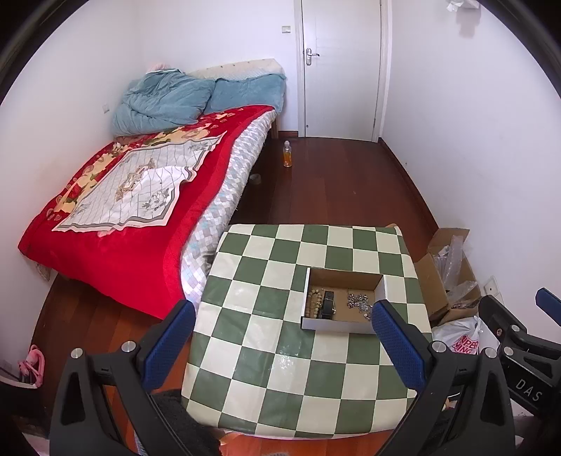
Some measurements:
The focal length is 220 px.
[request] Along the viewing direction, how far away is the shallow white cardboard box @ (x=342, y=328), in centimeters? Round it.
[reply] about 41 cm
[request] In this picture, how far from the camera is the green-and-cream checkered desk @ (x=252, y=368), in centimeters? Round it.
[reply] about 38 cm
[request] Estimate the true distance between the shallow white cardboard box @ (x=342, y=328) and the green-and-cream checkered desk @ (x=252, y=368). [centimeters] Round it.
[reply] about 20 cm
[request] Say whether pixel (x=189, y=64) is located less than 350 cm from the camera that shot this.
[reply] yes
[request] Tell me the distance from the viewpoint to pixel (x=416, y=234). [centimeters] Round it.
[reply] about 119 cm
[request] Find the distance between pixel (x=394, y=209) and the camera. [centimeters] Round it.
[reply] about 135 cm
